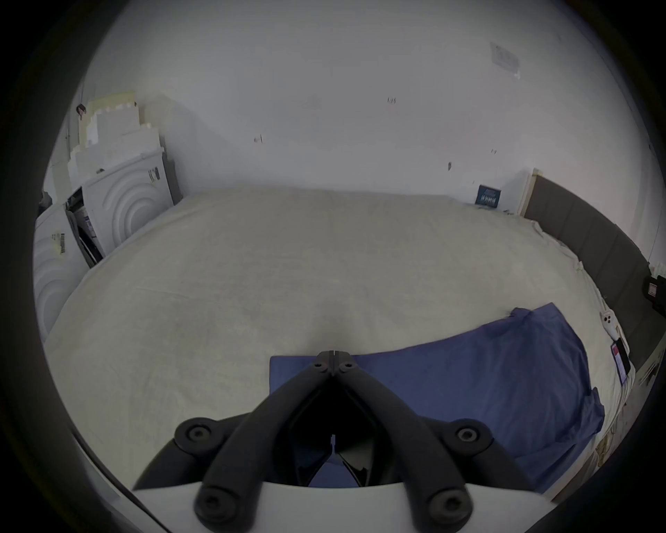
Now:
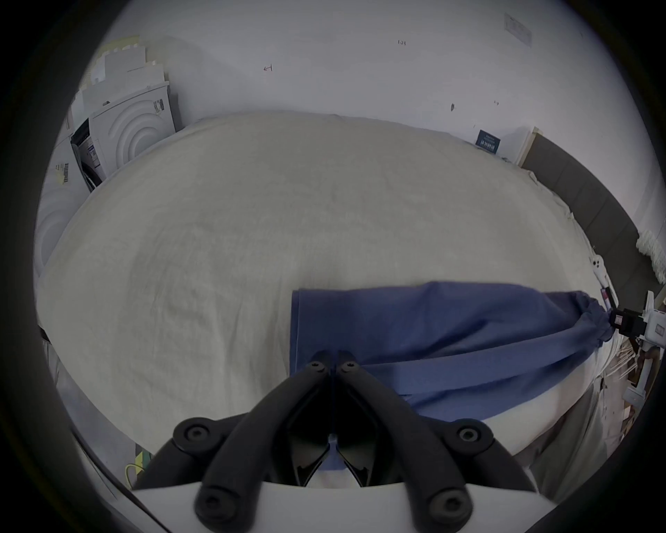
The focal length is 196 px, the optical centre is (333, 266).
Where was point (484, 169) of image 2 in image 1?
[488, 248]
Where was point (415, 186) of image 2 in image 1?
[404, 329]
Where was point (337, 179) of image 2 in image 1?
[313, 336]
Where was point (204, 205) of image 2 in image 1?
[181, 361]
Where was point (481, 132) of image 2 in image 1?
[480, 187]
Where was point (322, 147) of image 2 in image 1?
[302, 269]
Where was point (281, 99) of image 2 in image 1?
[273, 172]
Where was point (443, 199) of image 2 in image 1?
[435, 340]
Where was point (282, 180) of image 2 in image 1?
[254, 336]
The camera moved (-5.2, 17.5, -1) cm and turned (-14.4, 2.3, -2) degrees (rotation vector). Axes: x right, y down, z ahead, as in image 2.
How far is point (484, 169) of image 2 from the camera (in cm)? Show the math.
Match in image 1: (488, 248)
Lens distortion: too large to triangulate
Depth ≈ 49.1 cm
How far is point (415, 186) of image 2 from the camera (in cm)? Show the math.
Match in image 1: (404, 329)
Lens distortion: too large to triangulate
Depth ≈ 32.2 cm
